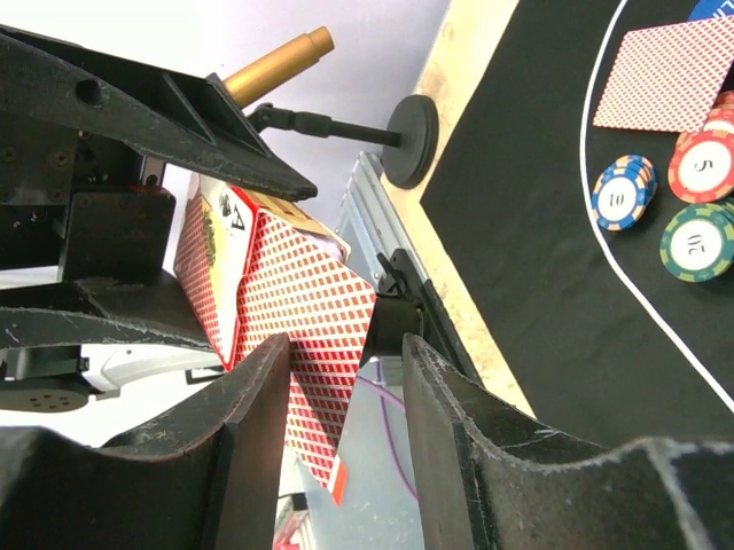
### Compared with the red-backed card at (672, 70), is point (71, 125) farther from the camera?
no

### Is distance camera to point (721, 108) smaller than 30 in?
yes

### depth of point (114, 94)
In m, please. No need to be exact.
0.16 m

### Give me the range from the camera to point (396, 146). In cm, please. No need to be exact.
60 cm

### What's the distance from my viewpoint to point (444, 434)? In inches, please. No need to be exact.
3 in

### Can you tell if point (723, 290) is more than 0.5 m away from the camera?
no

